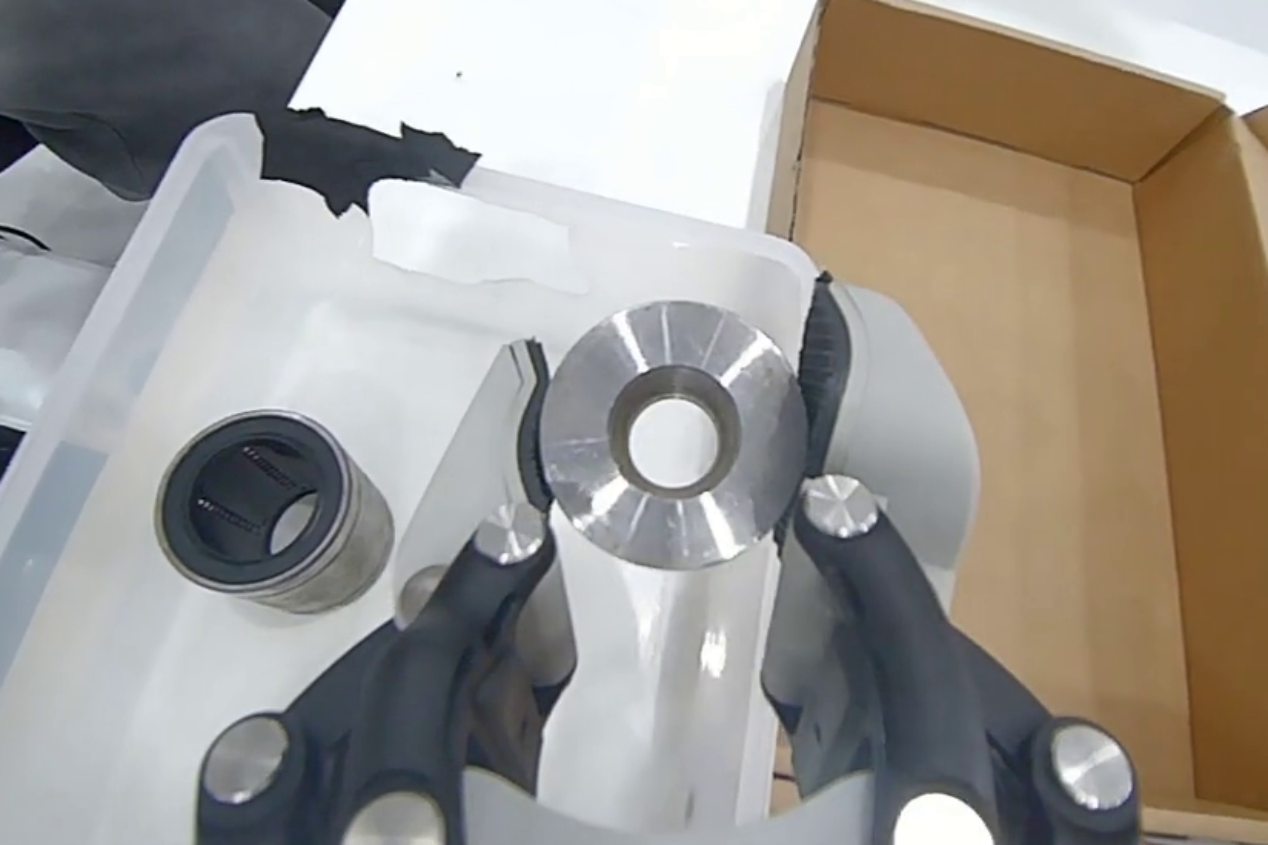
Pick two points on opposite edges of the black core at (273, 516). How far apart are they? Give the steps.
Real size: about 5.1 cm
Edge pixels: (253, 599), (299, 418)
Apparent size = sqrt((299 - 253)^2 + (599 - 418)^2) = 187 px
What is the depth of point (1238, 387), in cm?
31.3
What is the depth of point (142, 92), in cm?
42.2
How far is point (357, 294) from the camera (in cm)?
29.9
